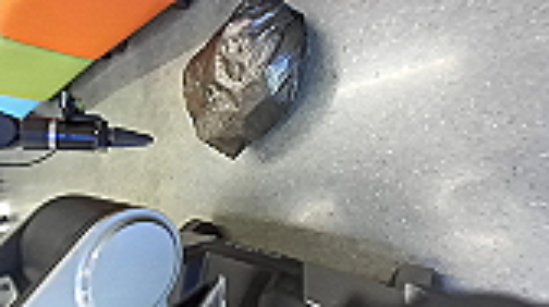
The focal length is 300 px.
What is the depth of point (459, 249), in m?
0.542
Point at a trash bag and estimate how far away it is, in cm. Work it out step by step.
Location: (246, 76)
Edges: (211, 42), (287, 109)
Span in pixels = sqrt((287 - 211)^2 + (109 - 42)^2) = 101 px
Actual span ≈ 23.2 cm
Distance = focal length * actual span / span in pixels = 300 * 23.2 / 101 = 68.9 cm
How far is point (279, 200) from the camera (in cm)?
77.1
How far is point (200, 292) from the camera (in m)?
0.118
